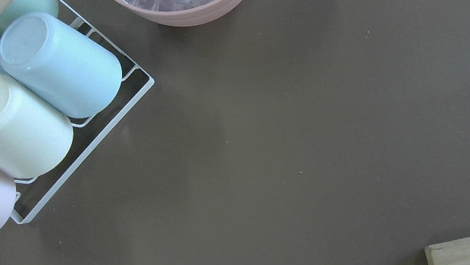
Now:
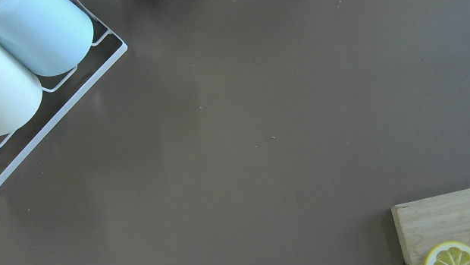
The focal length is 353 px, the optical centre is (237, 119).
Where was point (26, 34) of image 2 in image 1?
[58, 83]
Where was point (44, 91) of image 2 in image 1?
[74, 127]
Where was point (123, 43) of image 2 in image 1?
[150, 78]
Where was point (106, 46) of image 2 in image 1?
[134, 81]
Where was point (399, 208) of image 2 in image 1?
[433, 250]
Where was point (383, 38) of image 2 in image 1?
[414, 69]
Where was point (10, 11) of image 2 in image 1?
[43, 63]
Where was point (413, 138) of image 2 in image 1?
[447, 174]
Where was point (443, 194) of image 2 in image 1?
out of view
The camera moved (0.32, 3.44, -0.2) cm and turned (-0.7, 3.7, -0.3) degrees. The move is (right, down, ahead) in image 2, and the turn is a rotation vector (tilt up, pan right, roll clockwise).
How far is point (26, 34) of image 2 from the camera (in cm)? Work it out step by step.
In image 1: (58, 83)
Lens distortion: small
With the camera's turn undone = (58, 83) rotated by (0.7, -3.7, 0.3) degrees = (28, 76)
Parallax in y = 76 - 34 = 42 px
Pixels from centre = 76 - 119 = -43 px
Depth = (focal length · move down - pixels from centre · move ahead) / parallax = (353 · 3.44 - (-43) · (-0.2)) / 42 = (1214.32 - 8.6) / 42 = 1205.72 / 42 = 28.7 cm
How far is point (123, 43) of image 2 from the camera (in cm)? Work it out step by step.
In image 1: (150, 78)
Lens distortion: small
With the camera's turn undone = (150, 78) rotated by (0.7, -3.7, 0.3) degrees = (125, 72)
Parallax in y = 72 - 43 = 29 px
Pixels from centre = 72 - 119 = -47 px
Depth = (focal length · move down - pixels from centre · move ahead) / parallax = (353 · 3.44 - (-47) · (-0.2)) / 29 = (1214.32 - 9.4) / 29 = 1204.92 / 29 = 41.5 cm
